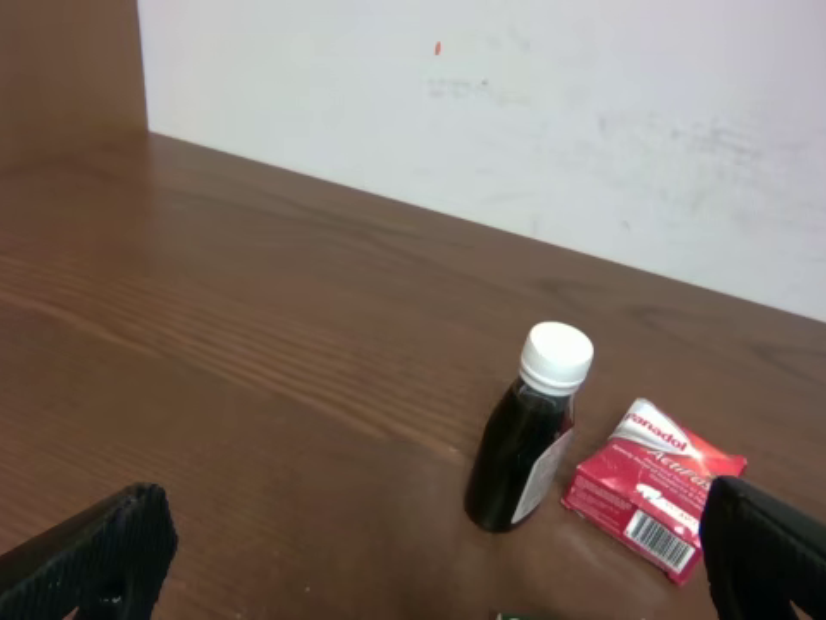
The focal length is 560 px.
**Width across the white cap, please. [inches] Round it. Just the number.**
1

**the depth at the white cap (inches)? Round it. Just the number.**
9

**Could you tell me how far apart the red box near (639, 488) and the white cap near (554, 360) really are (inches)? Round it. Just the number.**
4

**What depth would a depth sensor at the camera report for the red box (inches)? Round it. Just the number.**
11

